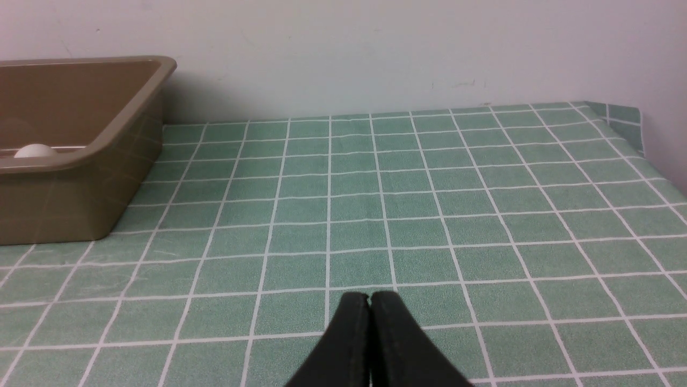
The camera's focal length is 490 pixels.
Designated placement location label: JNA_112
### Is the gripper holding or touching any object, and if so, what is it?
The gripper does not appear to be holding any object.

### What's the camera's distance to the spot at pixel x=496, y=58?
about 55.9 centimetres

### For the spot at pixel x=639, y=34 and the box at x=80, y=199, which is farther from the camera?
the spot at pixel x=639, y=34

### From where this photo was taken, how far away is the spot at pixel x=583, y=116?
about 55.9 centimetres

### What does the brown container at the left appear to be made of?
Possibly plastic

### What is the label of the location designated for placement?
The designated placement location is labelled JNA_112.

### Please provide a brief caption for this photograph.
Brown bin on a green grid surface

